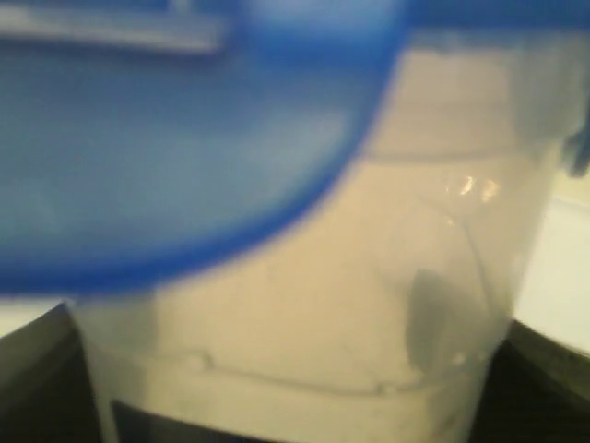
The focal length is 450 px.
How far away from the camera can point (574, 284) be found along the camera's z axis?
0.998ft

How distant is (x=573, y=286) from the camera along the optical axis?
11.89 inches

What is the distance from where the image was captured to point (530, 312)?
10.89 inches

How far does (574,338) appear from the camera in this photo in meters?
0.260

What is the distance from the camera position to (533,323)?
0.879 ft

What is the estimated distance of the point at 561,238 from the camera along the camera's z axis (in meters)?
0.359

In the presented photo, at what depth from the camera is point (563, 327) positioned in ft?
0.877

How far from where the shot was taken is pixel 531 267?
1.051ft

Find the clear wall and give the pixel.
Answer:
[323, 305]
